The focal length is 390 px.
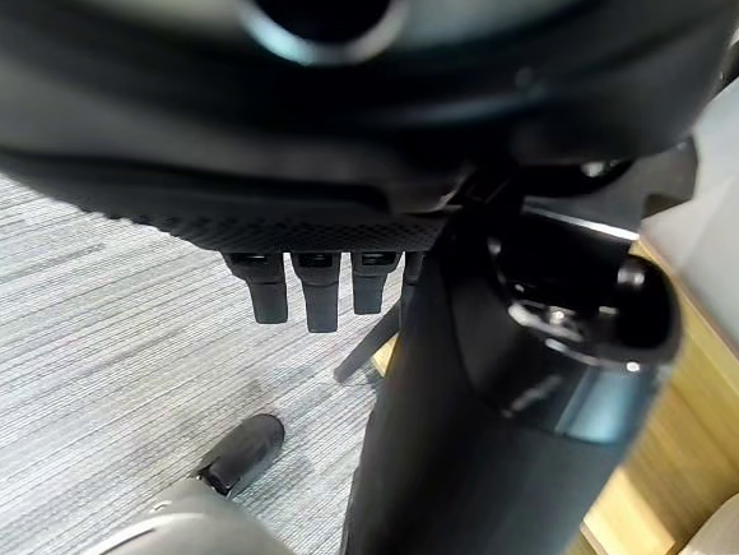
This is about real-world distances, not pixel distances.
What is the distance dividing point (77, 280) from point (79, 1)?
63.4cm

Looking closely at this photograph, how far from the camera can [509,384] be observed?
0.046 metres

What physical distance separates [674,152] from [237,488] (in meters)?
0.553

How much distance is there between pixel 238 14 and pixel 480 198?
0.040 meters

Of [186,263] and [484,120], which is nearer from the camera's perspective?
[484,120]

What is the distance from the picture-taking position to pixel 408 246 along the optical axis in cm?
8.7

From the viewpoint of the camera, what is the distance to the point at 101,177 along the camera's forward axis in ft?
0.181

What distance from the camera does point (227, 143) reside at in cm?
5.3

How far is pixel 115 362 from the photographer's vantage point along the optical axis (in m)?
0.522

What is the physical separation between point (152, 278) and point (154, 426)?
0.207 metres

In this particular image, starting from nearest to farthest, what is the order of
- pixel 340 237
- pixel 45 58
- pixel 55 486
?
pixel 45 58, pixel 340 237, pixel 55 486

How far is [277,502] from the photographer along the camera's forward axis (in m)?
0.532

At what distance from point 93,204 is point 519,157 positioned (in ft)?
0.213

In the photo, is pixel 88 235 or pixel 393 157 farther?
pixel 88 235

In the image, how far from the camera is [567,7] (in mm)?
42

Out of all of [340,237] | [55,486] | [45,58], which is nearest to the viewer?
[45,58]

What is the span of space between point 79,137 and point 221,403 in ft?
1.832

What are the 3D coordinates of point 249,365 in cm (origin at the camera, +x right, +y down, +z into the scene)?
(-17.8, 13.1, 56.8)

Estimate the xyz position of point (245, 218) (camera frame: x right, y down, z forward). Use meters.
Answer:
(-0.022, -0.010, 0.070)

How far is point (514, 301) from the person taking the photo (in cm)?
4.8

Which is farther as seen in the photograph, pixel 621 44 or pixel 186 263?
pixel 186 263

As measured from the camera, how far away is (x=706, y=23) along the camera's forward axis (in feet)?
0.144

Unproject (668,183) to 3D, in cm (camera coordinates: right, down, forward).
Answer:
(4.9, -1.5, 6.4)
